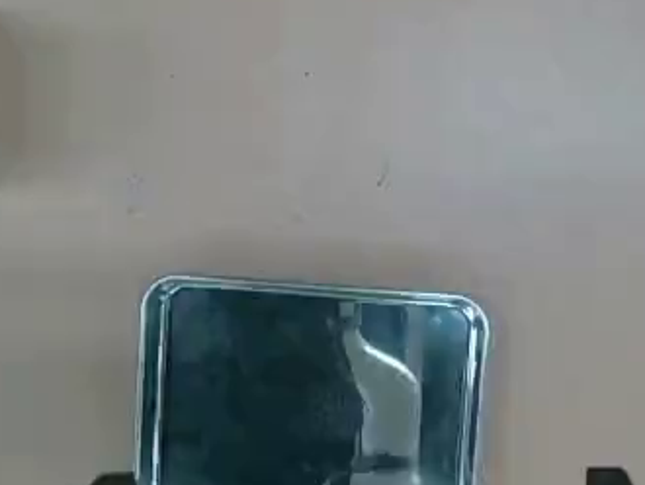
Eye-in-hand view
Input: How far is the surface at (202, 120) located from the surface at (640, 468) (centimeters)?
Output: Estimated: 43.7 cm.
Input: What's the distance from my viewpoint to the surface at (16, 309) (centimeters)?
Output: The depth is 62.6 cm.
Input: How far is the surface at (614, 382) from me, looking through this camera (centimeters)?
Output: The surface at (614, 382) sits about 57.4 cm away.
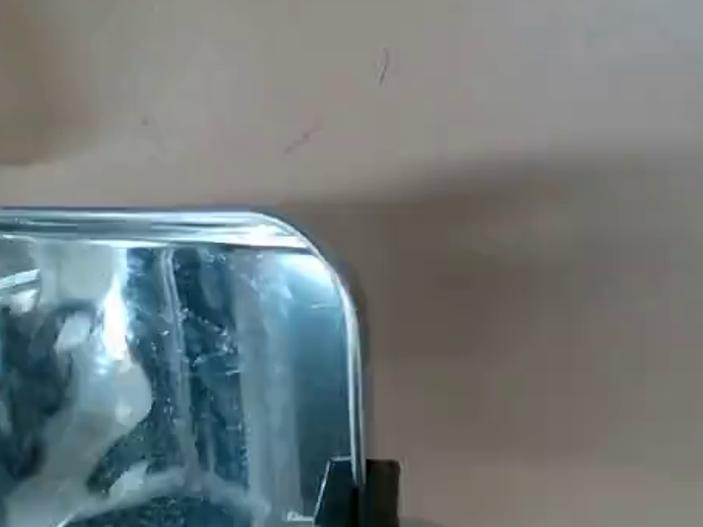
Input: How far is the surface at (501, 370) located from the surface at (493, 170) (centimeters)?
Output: Estimated: 14.0 cm.
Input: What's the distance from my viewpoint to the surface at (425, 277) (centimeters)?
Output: The depth is 41.9 cm.
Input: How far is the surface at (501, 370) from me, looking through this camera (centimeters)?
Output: The surface at (501, 370) sits about 41.7 cm away.
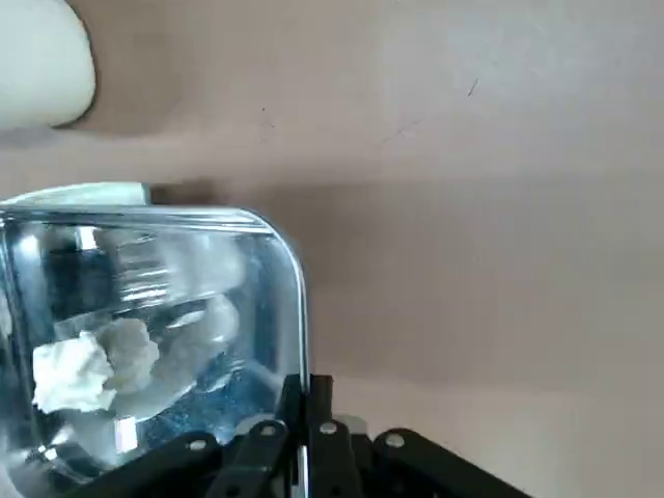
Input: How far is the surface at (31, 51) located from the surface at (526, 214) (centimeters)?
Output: Estimated: 43.9 cm.
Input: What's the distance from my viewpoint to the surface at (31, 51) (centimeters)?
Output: The depth is 31.0 cm.
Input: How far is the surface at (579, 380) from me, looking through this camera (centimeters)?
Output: The surface at (579, 380) sits about 42.5 cm away.
